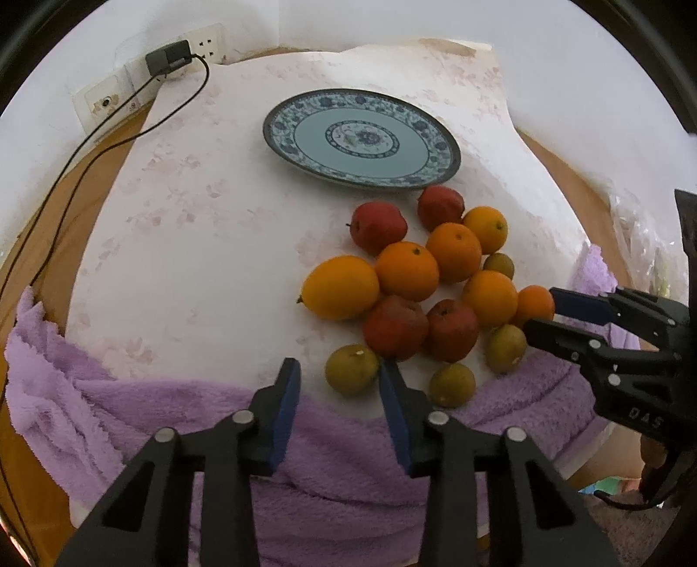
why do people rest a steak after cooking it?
resting helps the meat hold onto its juices when it's cut.
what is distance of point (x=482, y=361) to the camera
~138 mm
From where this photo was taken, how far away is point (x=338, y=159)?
~192 mm
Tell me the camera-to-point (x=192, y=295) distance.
~141 mm
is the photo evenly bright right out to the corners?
no, the corners are darker
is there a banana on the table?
no, there isn't
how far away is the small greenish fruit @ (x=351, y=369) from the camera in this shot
~112 mm
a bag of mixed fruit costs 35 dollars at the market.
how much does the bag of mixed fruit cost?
the bag of mixed fruit costs 35 dollars.
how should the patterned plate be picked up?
gently by the rim, keeping it level
